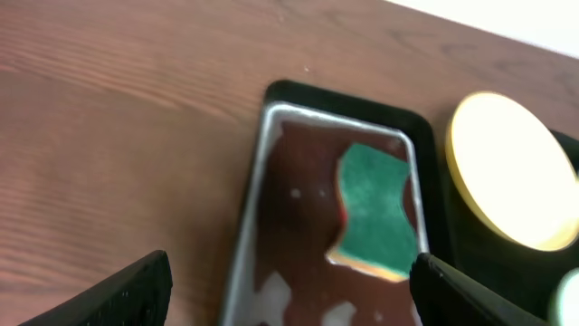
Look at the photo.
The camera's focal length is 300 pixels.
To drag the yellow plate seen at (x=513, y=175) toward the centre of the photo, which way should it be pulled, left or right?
Left.
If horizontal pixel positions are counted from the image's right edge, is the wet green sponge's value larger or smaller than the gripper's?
Smaller.
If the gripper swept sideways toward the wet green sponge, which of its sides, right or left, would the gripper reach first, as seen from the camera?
Left.
